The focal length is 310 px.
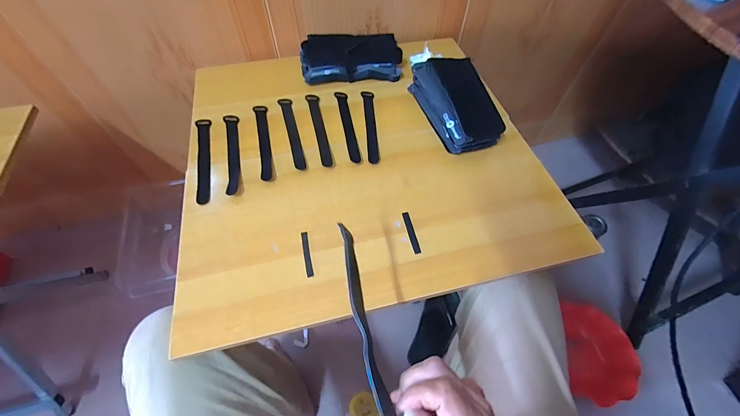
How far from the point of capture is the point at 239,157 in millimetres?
544

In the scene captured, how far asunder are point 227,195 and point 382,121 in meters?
0.305

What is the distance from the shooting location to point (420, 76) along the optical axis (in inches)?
23.33

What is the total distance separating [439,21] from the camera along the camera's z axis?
0.734 meters

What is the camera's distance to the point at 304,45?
2.188 feet

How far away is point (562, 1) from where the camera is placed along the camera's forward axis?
753 millimetres

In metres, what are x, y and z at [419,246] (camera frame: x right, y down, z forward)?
(0.072, 0.057, 0.456)

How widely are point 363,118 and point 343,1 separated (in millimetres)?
277

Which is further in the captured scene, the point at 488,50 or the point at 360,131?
the point at 488,50

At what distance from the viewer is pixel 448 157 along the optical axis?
0.551 metres

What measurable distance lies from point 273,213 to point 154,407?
27.1 cm

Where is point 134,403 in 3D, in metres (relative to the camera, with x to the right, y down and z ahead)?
(-0.279, 0.231, 0.369)

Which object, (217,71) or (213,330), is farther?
(217,71)

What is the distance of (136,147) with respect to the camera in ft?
2.757

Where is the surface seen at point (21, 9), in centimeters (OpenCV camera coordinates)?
(-62.2, -35.5, 55.8)

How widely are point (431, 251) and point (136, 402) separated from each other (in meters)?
0.408

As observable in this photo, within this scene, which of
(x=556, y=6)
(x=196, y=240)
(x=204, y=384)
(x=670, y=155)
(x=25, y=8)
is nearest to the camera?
(x=204, y=384)

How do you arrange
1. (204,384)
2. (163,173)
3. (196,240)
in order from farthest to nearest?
(163,173)
(196,240)
(204,384)

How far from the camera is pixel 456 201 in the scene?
50.6cm

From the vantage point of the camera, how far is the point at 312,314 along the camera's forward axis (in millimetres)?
403

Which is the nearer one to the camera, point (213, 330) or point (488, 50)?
point (213, 330)

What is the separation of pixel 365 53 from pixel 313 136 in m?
0.243

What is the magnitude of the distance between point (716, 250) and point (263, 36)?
1497 millimetres
